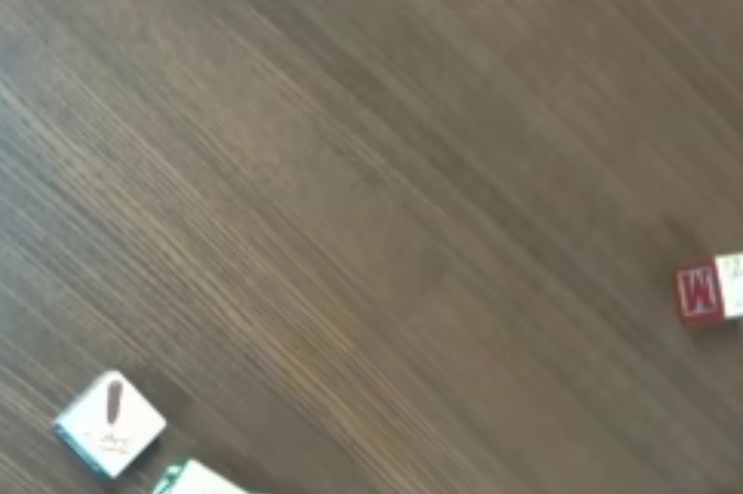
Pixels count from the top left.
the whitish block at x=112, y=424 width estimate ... 3.3 cm
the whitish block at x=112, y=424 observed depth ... 38.2 cm
